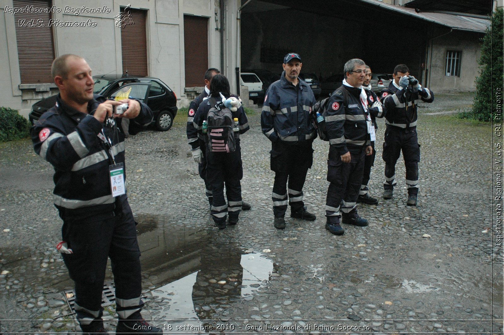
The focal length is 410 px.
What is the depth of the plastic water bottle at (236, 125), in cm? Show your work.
Opposite edges: (235, 117), (236, 131)
True size ≈ 18.1 cm
Size in the image = √((236 - 235)² + (131 - 117)²) = 14 px
Depth = focal length · true size / size in the image = 410 · 18.1 / 14 = 530.1 cm
